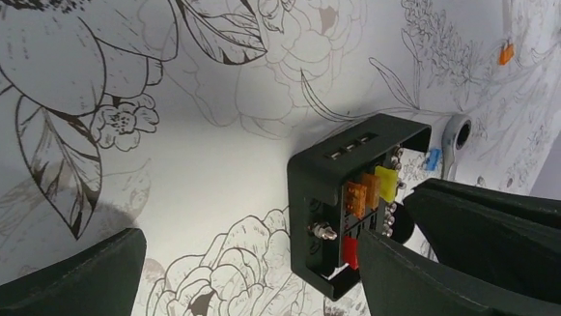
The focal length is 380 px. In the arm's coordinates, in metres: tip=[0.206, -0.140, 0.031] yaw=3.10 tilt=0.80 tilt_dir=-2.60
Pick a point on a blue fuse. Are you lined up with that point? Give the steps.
Blue fuse: at (433, 159)
Spot straight below the gripper: (196, 209)
Gap right in the picture ≈ 0.228 m
Gap up in the picture ≈ -0.037 m (measured in the arm's xy plane; from this camera angle, the point appears above the landing spot)
Picture right, in the arm's axes = (cos(yaw), sin(yaw)) = (cos(3.10), sin(3.10)) = (-0.999, 0.042)
Picture up, in the arm's axes = (-sin(yaw), cos(yaw)) = (-0.042, -0.999)
Move = gap right × picture right + gap up × picture up = 0.228 × (-0.999, 0.042) + (-0.037) × (-0.042, -0.999) = (-0.226, 0.047) m
Target = tip + move = (0.206, -0.140) + (-0.226, 0.047) = (-0.020, -0.093) m
Distance to move = √((-0.226)² + 0.047²) = 0.231 m
Lined up (within 0.02 m)? 0.231 ≥ 0.02, so no
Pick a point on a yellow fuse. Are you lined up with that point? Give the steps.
Yellow fuse: at (388, 175)
Spot straight below the gripper: (196, 209)
Gap right in the picture ≈ 0.099 m
Gap up in the picture ≈ -0.001 m
Picture right, in the arm's axes = (cos(yaw), sin(yaw)) = (cos(3.10), sin(3.10)) = (-0.999, 0.042)
Picture up, in the arm's axes = (-sin(yaw), cos(yaw)) = (-0.042, -0.999)
Move = gap right × picture right + gap up × picture up = 0.099 × (-0.999, 0.042) + (-0.001) × (-0.042, -0.999) = (-0.099, 0.005) m
Target = tip + move = (0.206, -0.140) + (-0.099, 0.005) = (0.107, -0.135) m
Distance to move = √((-0.099)² + 0.005²) = 0.099 m
Lined up (within 0.02 m)? 0.099 ≥ 0.02, so no
